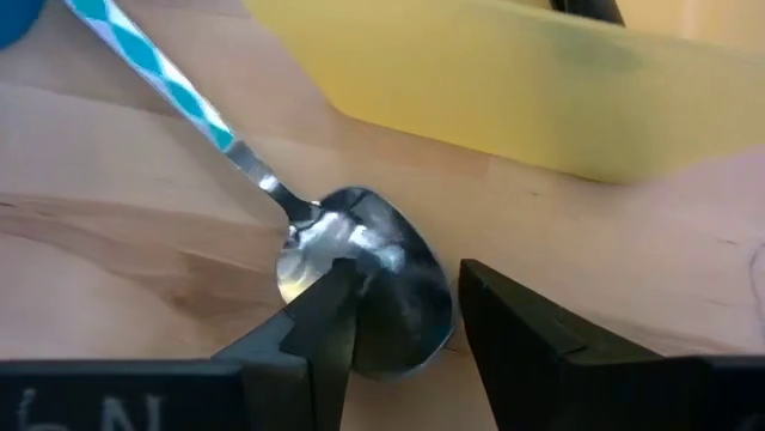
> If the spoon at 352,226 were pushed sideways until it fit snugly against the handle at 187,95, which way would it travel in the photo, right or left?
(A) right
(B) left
B
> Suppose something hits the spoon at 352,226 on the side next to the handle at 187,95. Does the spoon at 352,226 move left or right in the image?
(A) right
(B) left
A
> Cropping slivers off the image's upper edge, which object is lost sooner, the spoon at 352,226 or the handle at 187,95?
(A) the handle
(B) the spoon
A
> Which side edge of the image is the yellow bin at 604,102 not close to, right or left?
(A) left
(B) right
A
